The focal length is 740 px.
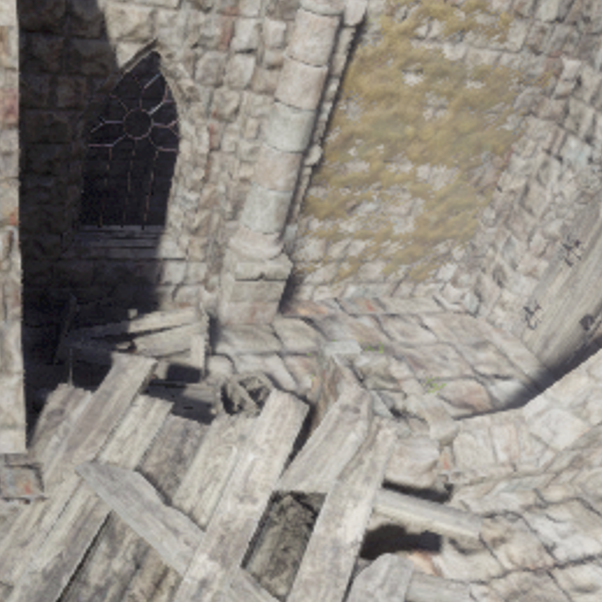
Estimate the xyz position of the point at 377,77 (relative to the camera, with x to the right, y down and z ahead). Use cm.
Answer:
(103, -325, 1218)

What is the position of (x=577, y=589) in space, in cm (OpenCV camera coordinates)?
(358, 385, 1005)

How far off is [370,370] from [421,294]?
6.17 metres

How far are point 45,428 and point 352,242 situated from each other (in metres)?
7.35

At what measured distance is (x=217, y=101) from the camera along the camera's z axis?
11.2 metres

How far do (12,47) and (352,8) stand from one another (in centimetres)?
532

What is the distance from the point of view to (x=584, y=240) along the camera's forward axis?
13737 millimetres

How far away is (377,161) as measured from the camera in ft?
43.0

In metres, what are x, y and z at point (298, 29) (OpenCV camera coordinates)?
(-0.14, -3.56, 10.82)

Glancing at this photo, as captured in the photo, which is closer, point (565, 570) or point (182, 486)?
point (182, 486)

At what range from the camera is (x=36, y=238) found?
11129mm

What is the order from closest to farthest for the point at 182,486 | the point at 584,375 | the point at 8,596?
the point at 8,596, the point at 182,486, the point at 584,375

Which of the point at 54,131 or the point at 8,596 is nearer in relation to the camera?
the point at 8,596

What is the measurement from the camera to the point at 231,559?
22.6 ft

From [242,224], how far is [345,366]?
13.2ft

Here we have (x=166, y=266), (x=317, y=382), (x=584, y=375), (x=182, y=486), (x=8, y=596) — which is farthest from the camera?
(x=166, y=266)

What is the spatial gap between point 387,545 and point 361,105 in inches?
265

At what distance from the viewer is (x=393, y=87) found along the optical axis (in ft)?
40.7

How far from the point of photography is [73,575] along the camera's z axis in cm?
673

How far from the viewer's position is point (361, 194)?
1335 cm

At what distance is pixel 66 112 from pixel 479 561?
8219 millimetres

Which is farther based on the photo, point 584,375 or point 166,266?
point 166,266

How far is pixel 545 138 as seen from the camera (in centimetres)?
1416
